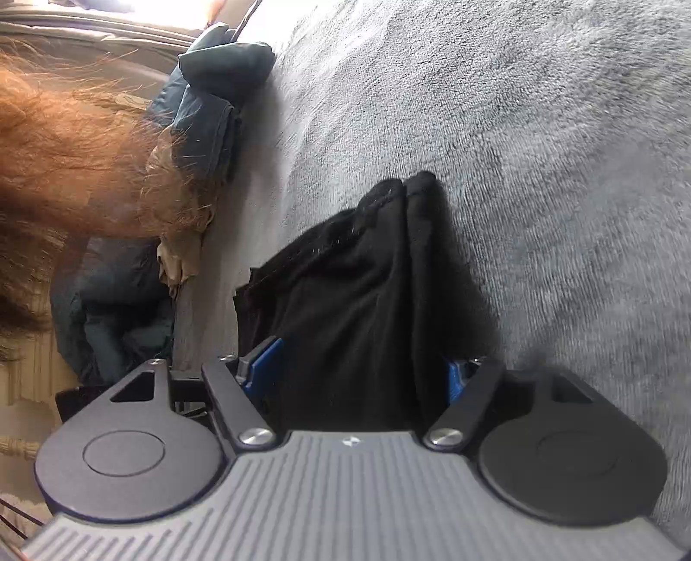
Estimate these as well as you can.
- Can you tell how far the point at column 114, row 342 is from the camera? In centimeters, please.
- 70.7 cm.
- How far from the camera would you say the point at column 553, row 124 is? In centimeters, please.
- I'd say 10.4 cm.
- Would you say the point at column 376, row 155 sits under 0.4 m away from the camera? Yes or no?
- yes
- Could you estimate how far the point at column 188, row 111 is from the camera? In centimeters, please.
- I'd say 41.3 cm.
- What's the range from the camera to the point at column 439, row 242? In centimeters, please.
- Approximately 14.6 cm.
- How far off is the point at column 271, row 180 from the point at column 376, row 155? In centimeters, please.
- I get 19.2 cm.
